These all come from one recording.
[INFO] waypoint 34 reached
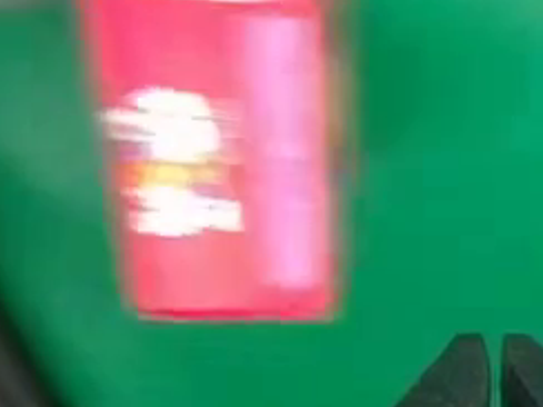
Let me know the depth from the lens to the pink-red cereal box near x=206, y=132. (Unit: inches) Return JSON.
{"result_in": 5.8}
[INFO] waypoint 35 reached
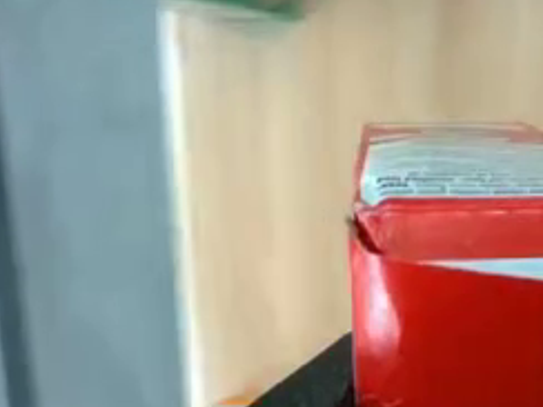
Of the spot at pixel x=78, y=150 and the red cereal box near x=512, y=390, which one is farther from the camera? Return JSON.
{"result": "spot at pixel x=78, y=150"}
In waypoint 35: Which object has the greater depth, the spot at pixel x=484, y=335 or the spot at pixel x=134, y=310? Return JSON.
{"result": "spot at pixel x=134, y=310"}
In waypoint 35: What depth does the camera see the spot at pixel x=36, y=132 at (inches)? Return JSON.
{"result_in": 61.4}
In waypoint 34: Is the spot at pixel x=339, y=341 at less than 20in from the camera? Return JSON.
{"result": true}
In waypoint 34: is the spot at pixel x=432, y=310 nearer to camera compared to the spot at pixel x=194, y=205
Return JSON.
{"result": false}
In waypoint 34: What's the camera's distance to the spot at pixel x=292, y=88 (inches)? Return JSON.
{"result_in": 5.7}
